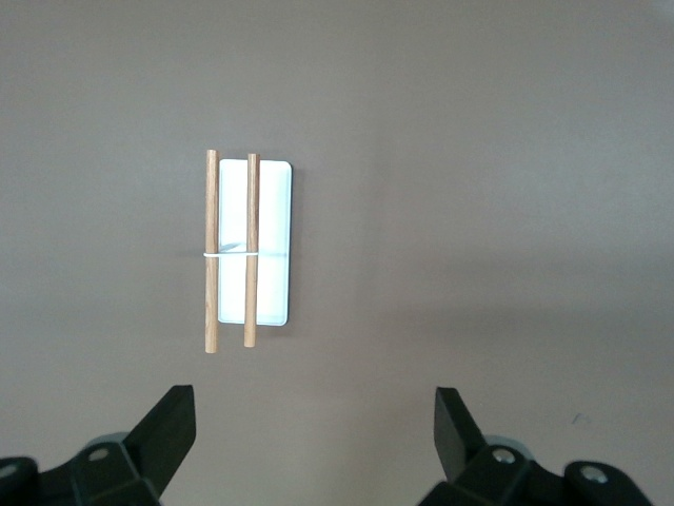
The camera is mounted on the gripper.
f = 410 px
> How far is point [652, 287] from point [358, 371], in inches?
17.6 inches
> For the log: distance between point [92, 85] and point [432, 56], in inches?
19.3 inches
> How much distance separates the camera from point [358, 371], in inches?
24.3 inches
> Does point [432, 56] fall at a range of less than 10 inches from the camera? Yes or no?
No
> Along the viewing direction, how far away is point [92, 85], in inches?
23.1 inches
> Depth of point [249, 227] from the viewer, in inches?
19.9 inches
